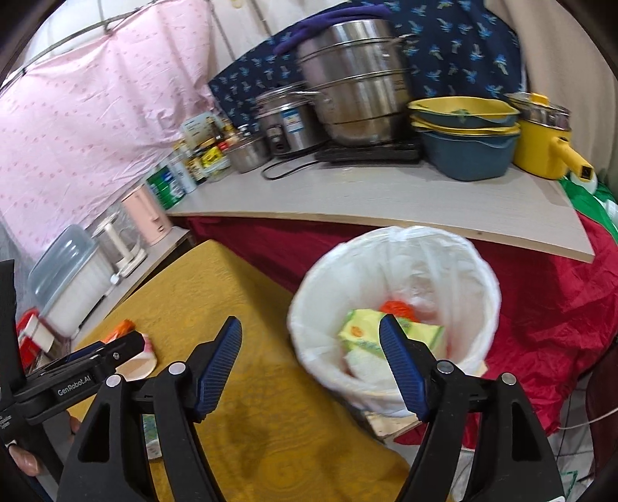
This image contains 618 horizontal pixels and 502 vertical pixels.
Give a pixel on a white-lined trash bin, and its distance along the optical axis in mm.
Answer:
(394, 305), 399 mm

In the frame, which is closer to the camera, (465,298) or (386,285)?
(465,298)

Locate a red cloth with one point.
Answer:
(541,309)

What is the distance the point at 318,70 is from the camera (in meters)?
0.416

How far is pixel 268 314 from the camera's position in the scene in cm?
38.6

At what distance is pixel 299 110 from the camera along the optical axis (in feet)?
2.179

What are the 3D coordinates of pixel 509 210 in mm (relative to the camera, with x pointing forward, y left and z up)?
(277, -316, 78)

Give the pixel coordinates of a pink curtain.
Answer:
(97, 128)

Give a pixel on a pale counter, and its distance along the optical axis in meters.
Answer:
[386,197], 0.405 meters

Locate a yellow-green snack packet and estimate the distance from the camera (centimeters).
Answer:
[367, 328], 33.7 centimeters

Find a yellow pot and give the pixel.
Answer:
(545,143)

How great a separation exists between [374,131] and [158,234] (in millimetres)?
879

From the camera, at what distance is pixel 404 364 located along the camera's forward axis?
0.263ft

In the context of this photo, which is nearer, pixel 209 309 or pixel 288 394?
pixel 288 394

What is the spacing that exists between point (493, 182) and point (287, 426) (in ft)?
1.677

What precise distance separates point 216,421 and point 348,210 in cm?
38.1

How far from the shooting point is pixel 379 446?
0.219m

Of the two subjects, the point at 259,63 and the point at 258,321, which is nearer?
the point at 258,321

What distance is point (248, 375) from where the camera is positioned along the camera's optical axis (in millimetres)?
261

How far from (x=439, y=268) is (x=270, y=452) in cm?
32.7

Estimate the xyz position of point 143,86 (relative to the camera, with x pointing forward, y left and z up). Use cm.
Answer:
(72.4, 82.6, 85.7)

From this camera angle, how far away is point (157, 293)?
1.585 ft

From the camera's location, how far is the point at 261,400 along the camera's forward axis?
23.1 cm
